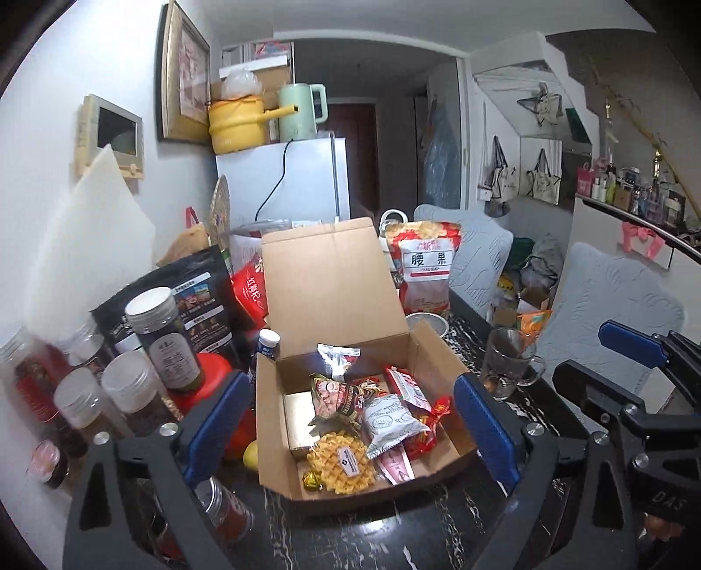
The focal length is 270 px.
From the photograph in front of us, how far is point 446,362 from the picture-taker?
1.184 feet

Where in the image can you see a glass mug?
[508,362]

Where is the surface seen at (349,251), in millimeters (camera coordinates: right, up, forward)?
(0, 86, 510)

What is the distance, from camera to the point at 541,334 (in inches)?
26.56

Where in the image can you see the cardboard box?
(281, 395)

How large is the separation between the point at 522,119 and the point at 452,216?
6.018 feet

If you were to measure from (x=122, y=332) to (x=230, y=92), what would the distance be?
88.1 cm

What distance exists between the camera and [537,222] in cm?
184.7

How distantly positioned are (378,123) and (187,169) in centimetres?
341.9

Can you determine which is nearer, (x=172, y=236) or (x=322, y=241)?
(x=322, y=241)

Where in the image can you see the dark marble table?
(394, 539)

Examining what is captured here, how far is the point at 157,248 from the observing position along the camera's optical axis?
55.4 cm

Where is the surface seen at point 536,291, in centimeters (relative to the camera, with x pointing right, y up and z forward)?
(140.6, 4.0, 166.9)

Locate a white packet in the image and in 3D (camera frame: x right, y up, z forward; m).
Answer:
(390, 423), at (0.054, -0.168, 0.325)

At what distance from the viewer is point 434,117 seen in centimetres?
189.5

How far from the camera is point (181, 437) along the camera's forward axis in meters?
0.066

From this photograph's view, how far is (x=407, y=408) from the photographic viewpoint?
1.155ft

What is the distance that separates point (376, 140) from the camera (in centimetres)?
343.5

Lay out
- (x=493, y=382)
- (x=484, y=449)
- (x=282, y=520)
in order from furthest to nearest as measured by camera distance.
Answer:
(x=493, y=382) > (x=282, y=520) > (x=484, y=449)

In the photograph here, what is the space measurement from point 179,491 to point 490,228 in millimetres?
851

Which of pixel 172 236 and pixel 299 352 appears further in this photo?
pixel 172 236

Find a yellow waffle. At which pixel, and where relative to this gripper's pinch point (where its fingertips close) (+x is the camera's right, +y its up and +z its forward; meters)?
(342, 467), offset (-0.008, -0.179, 0.158)
